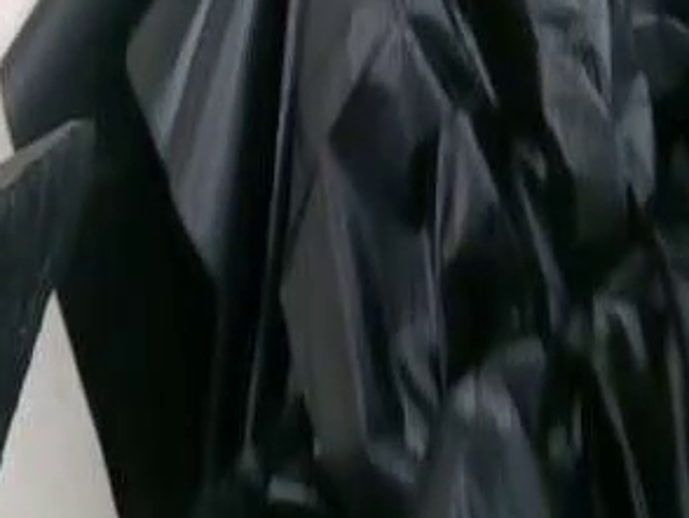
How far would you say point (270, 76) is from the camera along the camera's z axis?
180 millimetres

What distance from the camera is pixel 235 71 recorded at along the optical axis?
0.180 meters

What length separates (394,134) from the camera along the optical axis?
0.161m

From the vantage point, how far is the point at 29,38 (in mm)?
237

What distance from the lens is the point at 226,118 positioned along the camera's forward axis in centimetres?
18.0

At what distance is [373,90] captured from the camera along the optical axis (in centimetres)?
16.0

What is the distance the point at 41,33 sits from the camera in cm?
23.6
